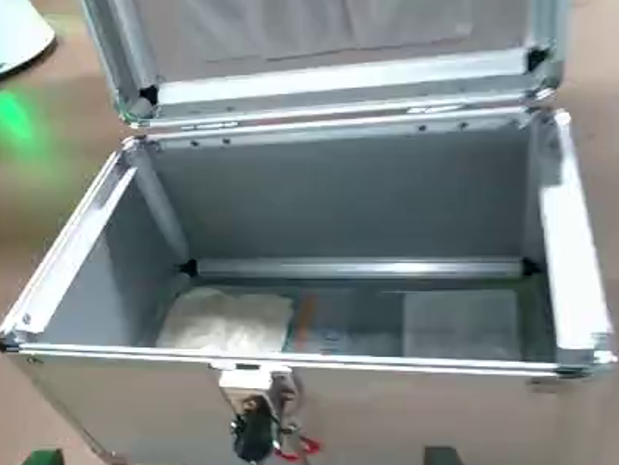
Tell me: right or left, which direction moves the gripper away from the box @ (332, 41)?
A) left
B) right
A

Up or down: which image direction moves the gripper away from the box @ (332, 41)?
A) up
B) down
B

Estimate from the photo: is the latch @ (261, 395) more than 4 centimetres from the gripper's fingertips in a straight line?
A) No
B) Yes
B

Using the box @ (332, 41) as the baseline, is the latch farther from the camera or closer to it?
A) farther
B) closer
B

